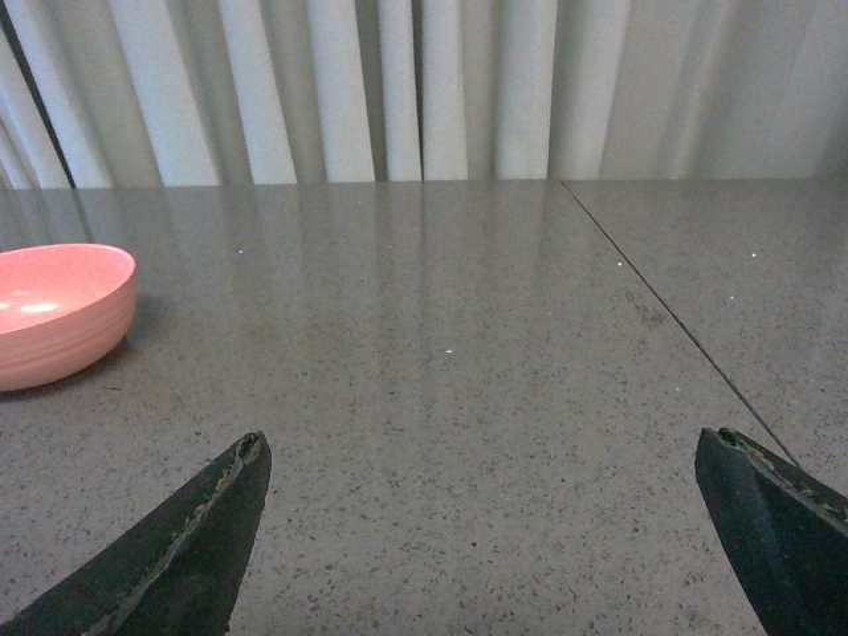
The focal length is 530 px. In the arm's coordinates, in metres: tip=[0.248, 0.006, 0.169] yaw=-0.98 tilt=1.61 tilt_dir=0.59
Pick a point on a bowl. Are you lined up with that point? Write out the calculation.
Bowl: at (66, 294)
Going straight down, the gripper lands: below the image
Offset right in the image ≈ -0.280 m
Offset up in the image ≈ 0.277 m
Image right, in the arm's axes = (cos(yaw), sin(yaw)) = (cos(-0.98), sin(-0.98)) = (0.557, -0.830)
Image up, in the arm's axes = (-sin(yaw), cos(yaw)) = (0.830, 0.557)
Move = offset right · image right + offset up · image up = -0.280 · (0.557, -0.830) + 0.277 · (0.830, 0.557) = (0.074, 0.387) m
New position = tip + move = (0.248, 0.006) + (0.074, 0.387) = (0.322, 0.393) m
Distance to move = √(0.074² + 0.387²) = 0.394 m
Lined up (within 0.02 m)? 0.394 ≥ 0.02, so no
